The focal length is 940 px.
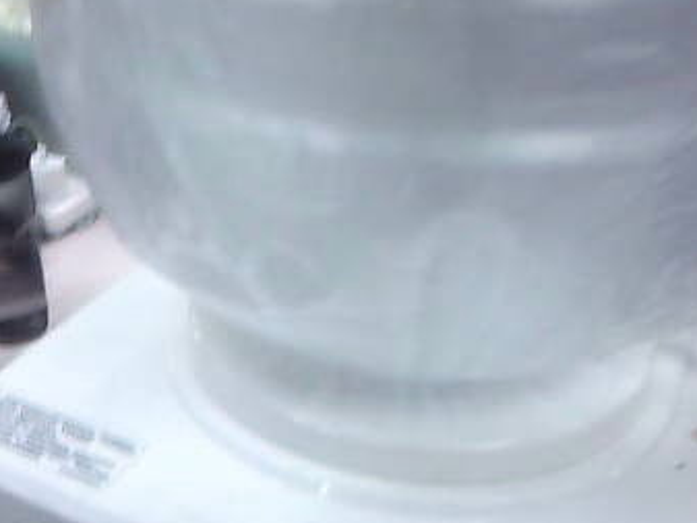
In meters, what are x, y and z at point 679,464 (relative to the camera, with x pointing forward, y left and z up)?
(0.359, -0.118, -0.073)

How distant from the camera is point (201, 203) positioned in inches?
10.68

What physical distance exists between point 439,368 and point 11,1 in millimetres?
969

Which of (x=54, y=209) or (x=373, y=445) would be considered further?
(x=54, y=209)

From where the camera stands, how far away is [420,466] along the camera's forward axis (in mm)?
337

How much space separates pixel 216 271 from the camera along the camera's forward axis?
0.295 meters

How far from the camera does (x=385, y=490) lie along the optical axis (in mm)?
336

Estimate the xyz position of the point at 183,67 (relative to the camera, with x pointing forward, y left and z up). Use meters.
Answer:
(0.255, 0.045, 0.054)

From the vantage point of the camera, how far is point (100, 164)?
325mm

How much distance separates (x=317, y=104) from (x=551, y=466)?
6.74 inches

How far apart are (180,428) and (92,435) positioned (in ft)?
0.113

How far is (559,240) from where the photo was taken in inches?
10.62

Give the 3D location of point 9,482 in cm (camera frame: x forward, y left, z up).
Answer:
(33.6, 12.4, -8.1)

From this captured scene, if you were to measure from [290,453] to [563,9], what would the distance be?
0.623 ft

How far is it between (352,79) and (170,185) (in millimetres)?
69

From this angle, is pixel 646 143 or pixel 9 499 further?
pixel 9 499

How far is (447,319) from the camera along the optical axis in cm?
28.5

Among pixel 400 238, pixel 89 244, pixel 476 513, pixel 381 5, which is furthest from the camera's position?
pixel 89 244

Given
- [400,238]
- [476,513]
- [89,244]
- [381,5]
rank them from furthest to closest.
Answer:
[89,244] → [476,513] → [400,238] → [381,5]

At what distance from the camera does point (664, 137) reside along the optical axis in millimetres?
260

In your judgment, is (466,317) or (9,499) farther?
(9,499)

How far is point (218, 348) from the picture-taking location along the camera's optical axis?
377mm

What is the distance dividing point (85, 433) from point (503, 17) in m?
0.225
